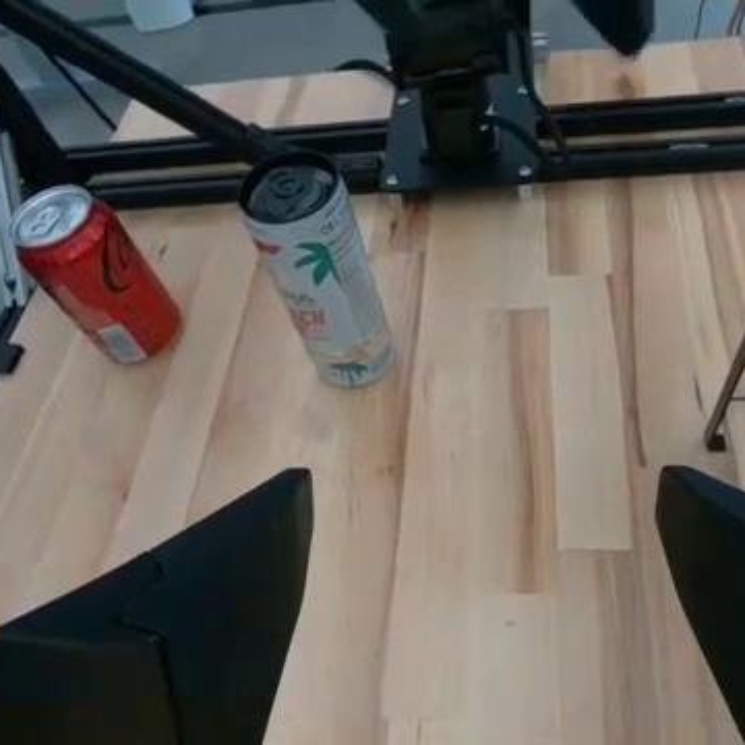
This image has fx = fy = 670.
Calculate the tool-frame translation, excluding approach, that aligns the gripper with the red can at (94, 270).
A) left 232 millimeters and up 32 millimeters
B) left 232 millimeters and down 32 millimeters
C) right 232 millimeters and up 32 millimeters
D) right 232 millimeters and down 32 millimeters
B
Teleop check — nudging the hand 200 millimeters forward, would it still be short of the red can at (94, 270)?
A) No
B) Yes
B
